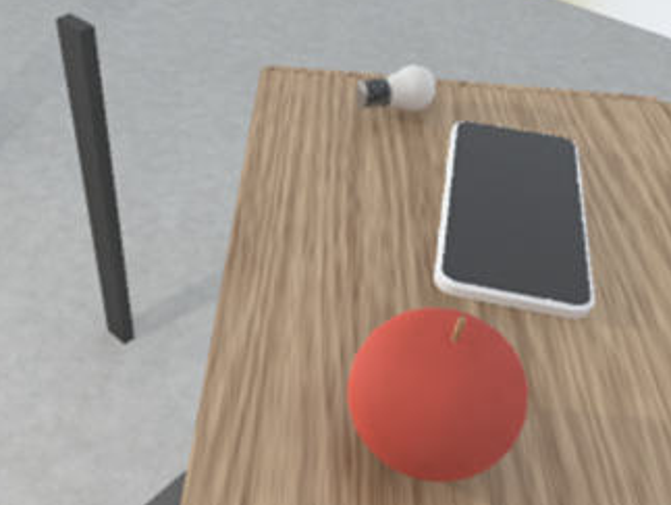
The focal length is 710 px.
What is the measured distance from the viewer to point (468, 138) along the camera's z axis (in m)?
0.435

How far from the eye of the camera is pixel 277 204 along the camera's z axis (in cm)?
38.1

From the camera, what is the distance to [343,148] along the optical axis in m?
0.428

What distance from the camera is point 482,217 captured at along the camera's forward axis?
14.89 inches

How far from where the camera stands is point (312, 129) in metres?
0.440

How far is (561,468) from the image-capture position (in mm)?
277

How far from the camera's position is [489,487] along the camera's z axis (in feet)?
0.874

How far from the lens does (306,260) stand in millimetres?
350
